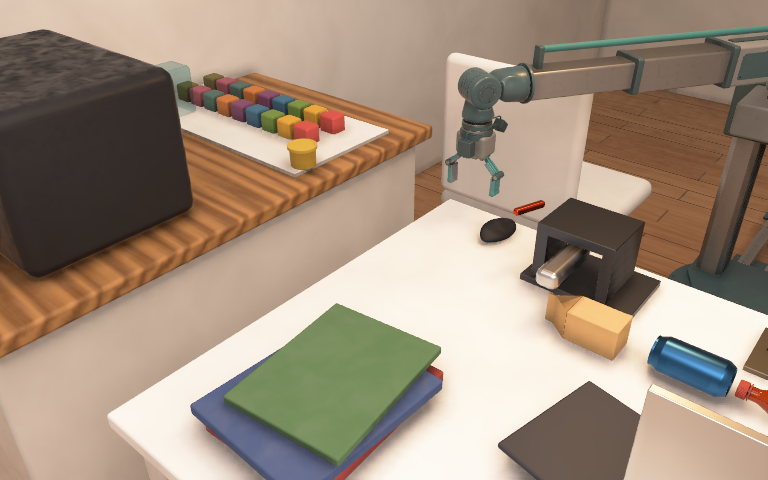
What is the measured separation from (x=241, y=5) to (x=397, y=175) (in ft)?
2.735

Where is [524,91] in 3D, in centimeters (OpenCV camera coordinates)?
(28.5, -30.1, 137.6)

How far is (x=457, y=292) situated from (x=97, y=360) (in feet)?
2.387

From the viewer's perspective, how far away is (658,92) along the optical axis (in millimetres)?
4390

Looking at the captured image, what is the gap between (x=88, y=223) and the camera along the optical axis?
4.306 feet

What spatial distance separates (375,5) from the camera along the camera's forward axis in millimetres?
2739

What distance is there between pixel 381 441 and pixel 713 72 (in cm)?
113.6

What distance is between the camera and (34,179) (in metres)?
1.201

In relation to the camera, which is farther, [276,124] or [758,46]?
[276,124]

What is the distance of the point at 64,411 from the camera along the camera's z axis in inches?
52.45

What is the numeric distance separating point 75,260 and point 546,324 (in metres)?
0.905

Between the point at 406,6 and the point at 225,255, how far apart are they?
5.804ft

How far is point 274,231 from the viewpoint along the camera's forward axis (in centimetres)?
162.3

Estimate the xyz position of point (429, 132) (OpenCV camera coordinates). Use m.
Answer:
(0.130, -0.307, 1.939)

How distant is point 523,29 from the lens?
3.724 m

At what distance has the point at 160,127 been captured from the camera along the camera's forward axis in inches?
53.72

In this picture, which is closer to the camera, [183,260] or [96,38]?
[183,260]

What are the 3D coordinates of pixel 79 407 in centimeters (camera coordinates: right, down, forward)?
(-60.9, 33.5, 135.7)

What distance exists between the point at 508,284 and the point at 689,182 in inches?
93.53

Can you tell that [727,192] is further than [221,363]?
Yes

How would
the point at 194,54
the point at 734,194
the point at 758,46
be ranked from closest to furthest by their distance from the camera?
the point at 758,46, the point at 734,194, the point at 194,54

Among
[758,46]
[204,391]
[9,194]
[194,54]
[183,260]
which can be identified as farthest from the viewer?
[194,54]

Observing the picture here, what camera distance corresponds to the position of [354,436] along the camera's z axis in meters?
0.910
